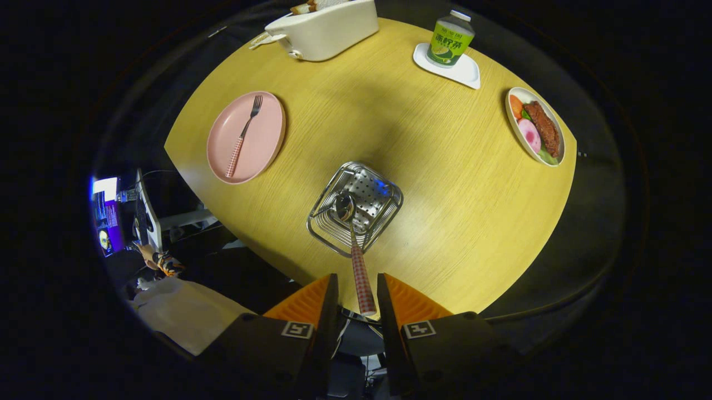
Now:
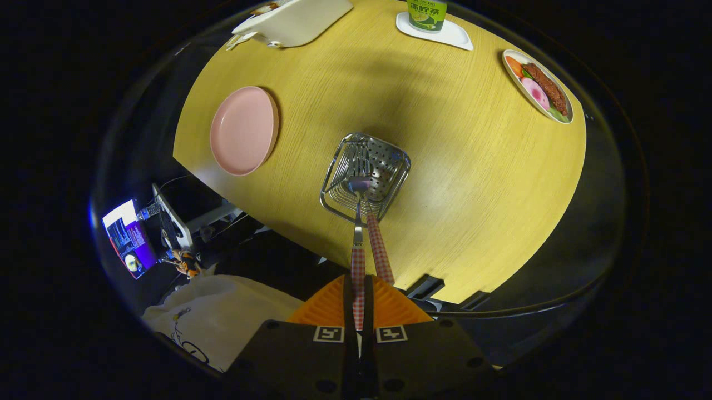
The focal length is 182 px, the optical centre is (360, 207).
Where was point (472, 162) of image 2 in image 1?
[457, 203]
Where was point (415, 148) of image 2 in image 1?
[405, 185]
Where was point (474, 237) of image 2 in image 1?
[450, 275]
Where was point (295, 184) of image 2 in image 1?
[279, 204]
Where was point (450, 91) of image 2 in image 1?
[448, 133]
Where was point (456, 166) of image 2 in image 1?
[441, 206]
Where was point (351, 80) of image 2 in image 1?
[356, 107]
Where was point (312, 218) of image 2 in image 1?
[289, 241]
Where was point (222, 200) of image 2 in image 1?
[198, 205]
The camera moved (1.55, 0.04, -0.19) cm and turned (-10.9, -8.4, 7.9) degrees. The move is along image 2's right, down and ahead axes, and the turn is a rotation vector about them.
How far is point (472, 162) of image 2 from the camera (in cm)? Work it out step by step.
Match in image 1: (457, 203)
Lens distortion: too large to triangulate
Depth by eye ≈ 23.5 cm
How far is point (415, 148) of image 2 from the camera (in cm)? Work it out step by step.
Match in image 1: (405, 185)
Lens distortion: too large to triangulate
Depth by eye ≈ 24.7 cm
